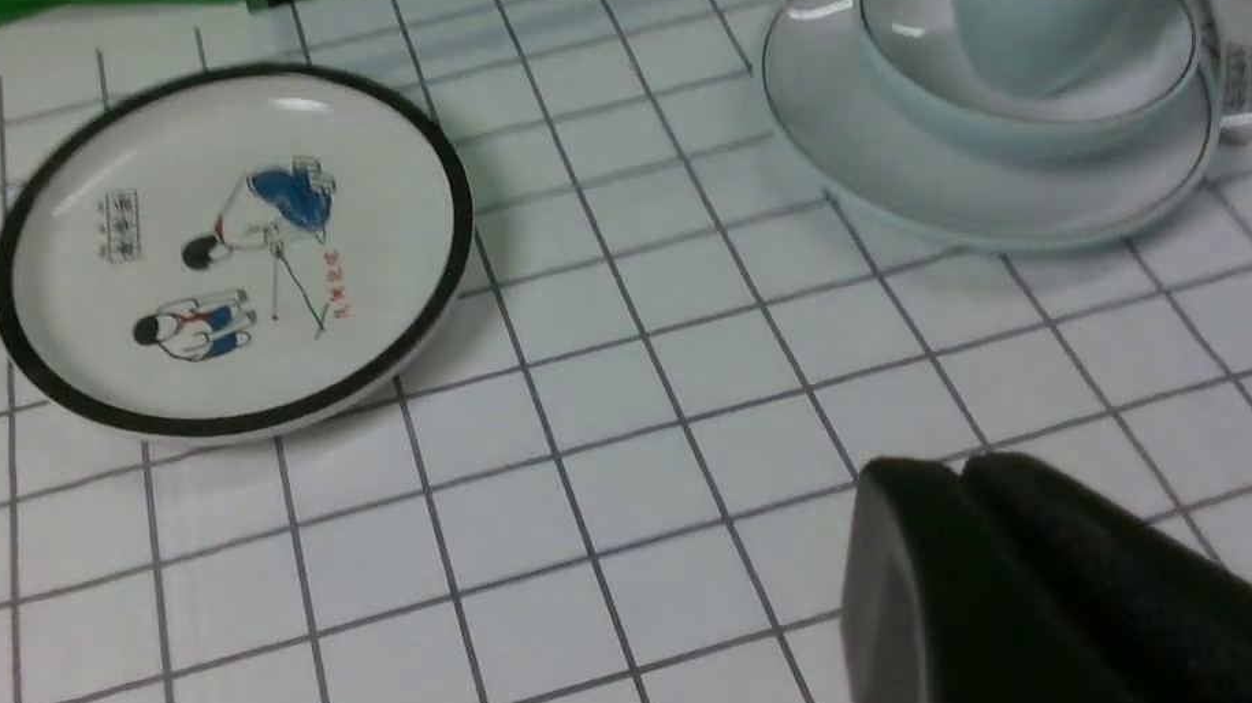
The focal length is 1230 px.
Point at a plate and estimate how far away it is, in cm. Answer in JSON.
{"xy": [237, 238], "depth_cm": 51.1}
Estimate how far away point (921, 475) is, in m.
0.109
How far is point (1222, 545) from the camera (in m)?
0.398
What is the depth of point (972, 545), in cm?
9.8
